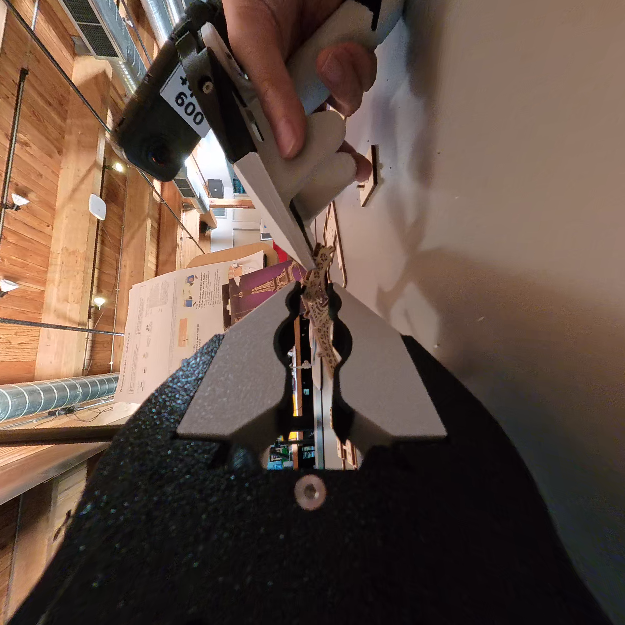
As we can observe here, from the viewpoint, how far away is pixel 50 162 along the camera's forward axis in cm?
301.2

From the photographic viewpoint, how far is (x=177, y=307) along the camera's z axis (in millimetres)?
567

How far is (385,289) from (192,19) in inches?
7.88

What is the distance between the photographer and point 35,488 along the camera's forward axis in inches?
104.83

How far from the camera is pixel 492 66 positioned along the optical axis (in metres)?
0.086

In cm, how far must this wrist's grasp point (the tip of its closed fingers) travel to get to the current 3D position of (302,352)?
144.2

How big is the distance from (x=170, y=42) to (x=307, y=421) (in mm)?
897

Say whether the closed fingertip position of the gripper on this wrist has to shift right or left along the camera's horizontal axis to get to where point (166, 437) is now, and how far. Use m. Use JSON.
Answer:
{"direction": "left", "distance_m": 0.035}

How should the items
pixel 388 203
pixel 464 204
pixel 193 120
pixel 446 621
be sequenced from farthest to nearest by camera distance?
pixel 193 120, pixel 388 203, pixel 464 204, pixel 446 621

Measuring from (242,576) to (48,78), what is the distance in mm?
5005

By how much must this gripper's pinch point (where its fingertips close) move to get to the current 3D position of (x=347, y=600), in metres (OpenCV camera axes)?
(0.005, 0.056, -0.114)

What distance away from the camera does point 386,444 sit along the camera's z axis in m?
0.064

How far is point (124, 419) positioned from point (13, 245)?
7.325 ft

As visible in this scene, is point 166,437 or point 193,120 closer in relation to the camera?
point 166,437

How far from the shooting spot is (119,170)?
402.3 centimetres

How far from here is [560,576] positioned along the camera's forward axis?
4.3cm

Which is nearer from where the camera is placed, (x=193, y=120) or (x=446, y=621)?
(x=446, y=621)

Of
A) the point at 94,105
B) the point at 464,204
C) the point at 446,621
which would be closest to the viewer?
the point at 446,621

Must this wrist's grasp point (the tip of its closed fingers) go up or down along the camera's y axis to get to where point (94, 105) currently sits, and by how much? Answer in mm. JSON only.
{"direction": "up", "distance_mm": 2605}

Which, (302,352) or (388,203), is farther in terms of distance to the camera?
(302,352)

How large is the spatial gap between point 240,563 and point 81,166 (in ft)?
15.008

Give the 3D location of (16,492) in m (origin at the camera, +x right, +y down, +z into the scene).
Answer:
(-1.979, 1.201, 1.751)

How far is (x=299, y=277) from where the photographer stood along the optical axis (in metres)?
0.421

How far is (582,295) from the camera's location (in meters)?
0.061

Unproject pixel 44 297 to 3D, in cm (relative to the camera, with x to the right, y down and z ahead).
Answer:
(-297.8, -17.2, 291.0)

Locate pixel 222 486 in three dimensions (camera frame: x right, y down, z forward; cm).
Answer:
(-1.7, 3.4, 5.1)

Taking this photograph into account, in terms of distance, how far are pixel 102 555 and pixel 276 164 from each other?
5.98 inches
